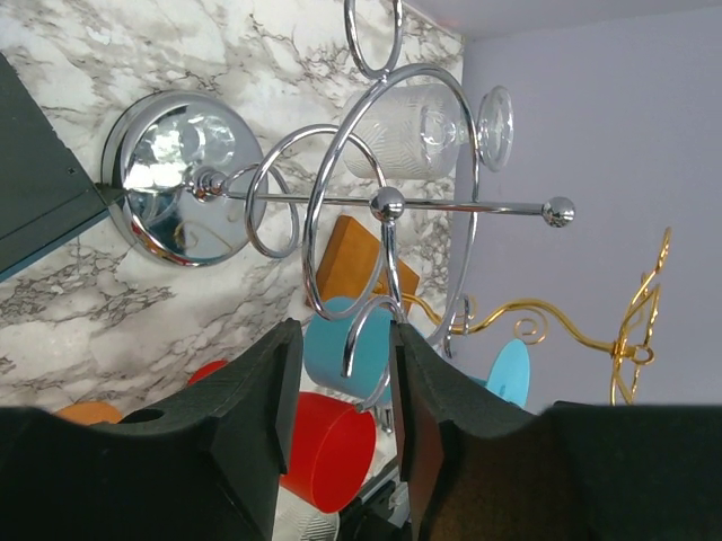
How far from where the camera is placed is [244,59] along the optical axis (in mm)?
407

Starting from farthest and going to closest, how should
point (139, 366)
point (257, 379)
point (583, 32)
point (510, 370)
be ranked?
point (583, 32) > point (139, 366) > point (510, 370) > point (257, 379)

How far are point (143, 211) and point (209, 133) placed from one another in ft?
0.281

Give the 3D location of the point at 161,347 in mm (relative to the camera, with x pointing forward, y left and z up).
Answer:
(385, 178, -63)

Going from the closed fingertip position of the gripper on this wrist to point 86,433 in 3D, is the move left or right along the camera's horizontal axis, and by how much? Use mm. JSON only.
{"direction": "left", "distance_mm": 19}

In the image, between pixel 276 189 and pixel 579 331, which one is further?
pixel 579 331

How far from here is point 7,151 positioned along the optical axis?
24.3 cm

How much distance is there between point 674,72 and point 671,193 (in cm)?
16.9

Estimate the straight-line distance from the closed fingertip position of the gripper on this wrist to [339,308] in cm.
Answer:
25.5

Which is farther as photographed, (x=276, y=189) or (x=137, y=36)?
(x=276, y=189)

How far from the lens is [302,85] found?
1.542 ft

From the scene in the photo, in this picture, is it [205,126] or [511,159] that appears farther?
[511,159]

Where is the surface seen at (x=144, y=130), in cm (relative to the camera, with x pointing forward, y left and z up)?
(32.5, 16.3, 10.8)

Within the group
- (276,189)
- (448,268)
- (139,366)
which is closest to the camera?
(139,366)

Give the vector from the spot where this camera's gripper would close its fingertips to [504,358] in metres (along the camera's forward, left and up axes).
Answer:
(0.143, -0.099, -0.036)

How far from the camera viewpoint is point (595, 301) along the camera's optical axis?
72.7cm

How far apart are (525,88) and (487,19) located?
131 mm

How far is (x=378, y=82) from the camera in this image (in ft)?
0.637

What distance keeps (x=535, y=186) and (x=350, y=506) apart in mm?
605

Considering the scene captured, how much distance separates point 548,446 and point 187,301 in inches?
15.96

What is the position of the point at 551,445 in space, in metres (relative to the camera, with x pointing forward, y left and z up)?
(0.033, -0.014, -0.013)

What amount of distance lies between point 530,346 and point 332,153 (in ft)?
2.336

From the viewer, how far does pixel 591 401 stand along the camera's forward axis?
0.755m

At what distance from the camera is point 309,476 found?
31.3 cm

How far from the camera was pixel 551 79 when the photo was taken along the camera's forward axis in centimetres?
71.7

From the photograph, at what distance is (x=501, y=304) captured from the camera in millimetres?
823

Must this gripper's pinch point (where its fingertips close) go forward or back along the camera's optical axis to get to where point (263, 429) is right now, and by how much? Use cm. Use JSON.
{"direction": "back", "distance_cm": 5.6}
